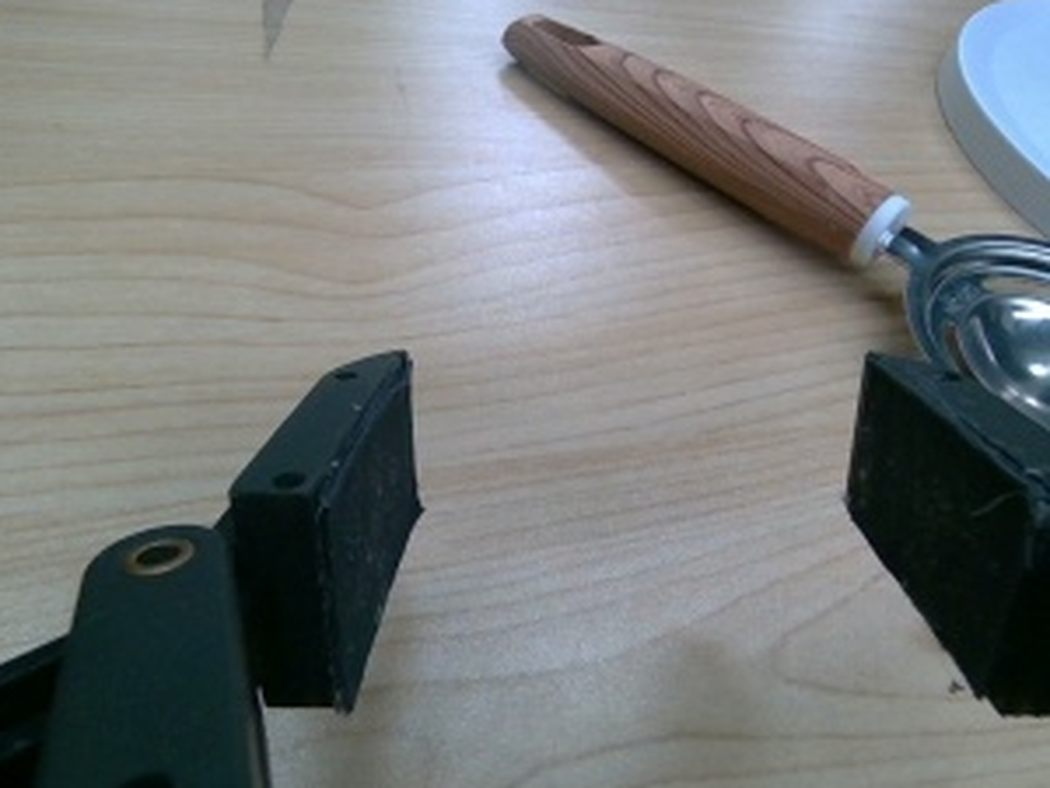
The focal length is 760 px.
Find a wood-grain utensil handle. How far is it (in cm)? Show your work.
Position in the image: (813, 194)
Opposite edges: (682, 165), (720, 98)
Span in pixels = √((720 − 682)² + (165 − 98)²) = 77 px
Real span ≈ 1.8 cm
Distance = focal length × real span / span in pixels = 760 × 1.8 / 77 = 17.8 cm
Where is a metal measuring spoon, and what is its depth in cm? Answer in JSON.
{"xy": [1030, 316], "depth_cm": 16.4}
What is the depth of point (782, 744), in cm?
11.1
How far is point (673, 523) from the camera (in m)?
0.133
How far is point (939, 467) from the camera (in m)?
0.081
